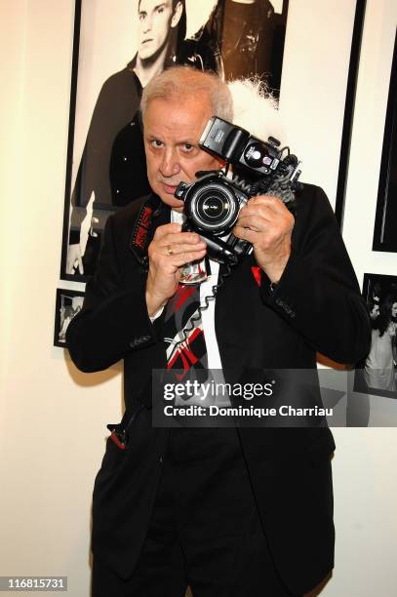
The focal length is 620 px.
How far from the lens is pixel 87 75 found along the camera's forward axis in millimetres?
1768

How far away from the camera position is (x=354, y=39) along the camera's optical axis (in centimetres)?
144

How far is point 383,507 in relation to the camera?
153 centimetres

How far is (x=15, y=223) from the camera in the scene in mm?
1935

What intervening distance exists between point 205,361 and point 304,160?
637 mm

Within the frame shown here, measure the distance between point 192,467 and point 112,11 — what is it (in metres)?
1.27

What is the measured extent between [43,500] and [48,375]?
1.33 ft

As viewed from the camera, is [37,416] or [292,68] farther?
[37,416]

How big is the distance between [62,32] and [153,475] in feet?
4.38

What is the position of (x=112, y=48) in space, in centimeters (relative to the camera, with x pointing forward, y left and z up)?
(172, 24, 70)

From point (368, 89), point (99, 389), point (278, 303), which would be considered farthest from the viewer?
point (99, 389)

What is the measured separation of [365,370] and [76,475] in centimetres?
96

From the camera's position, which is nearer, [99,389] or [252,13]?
[252,13]

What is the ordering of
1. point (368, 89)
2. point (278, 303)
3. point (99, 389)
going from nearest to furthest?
point (278, 303) → point (368, 89) → point (99, 389)

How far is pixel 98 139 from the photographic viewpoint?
1.76 metres

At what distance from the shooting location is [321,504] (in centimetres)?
117

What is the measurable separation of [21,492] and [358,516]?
1.07m

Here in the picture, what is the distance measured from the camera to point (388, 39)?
4.66 ft

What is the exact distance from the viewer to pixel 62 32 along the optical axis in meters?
1.82

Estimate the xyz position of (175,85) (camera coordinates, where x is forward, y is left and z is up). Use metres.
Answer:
(1.21, 0.05, 0.42)

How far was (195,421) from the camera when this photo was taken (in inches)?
46.3

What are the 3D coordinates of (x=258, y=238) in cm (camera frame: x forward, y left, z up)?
(104, -10, 10)

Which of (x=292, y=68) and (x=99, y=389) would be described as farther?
(x=99, y=389)
